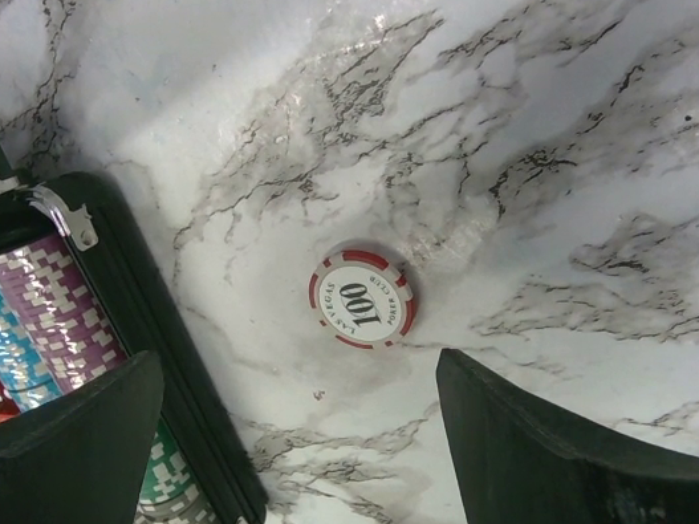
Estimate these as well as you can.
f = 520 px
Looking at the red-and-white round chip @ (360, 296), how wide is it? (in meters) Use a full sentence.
To grasp the red-and-white round chip @ (360, 296), the gripper must open about 0.039 m.
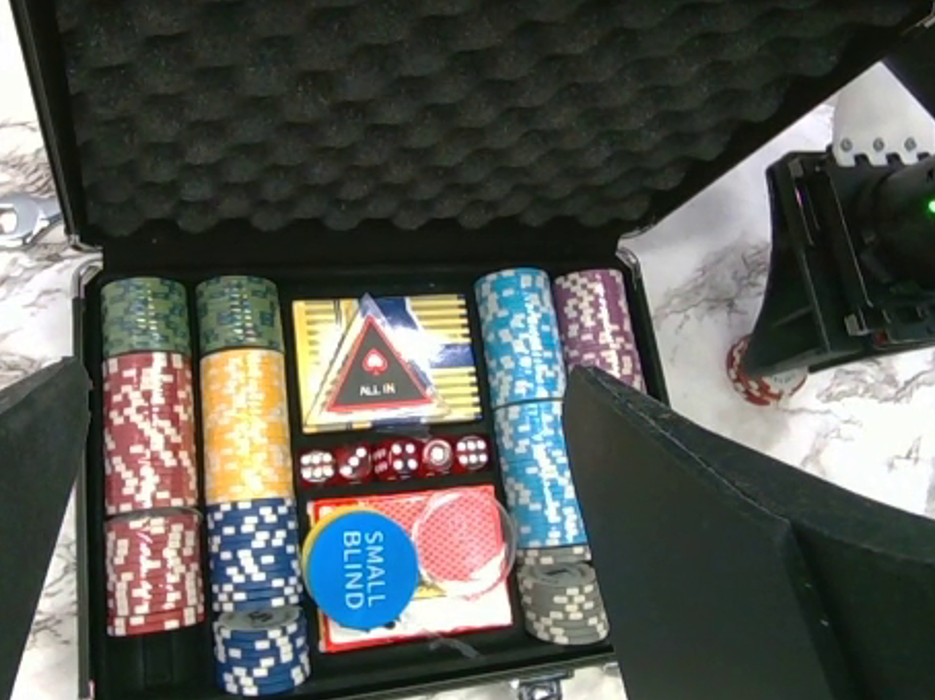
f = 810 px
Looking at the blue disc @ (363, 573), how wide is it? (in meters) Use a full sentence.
To grasp the blue disc @ (363, 573), the gripper must open about 0.049 m.
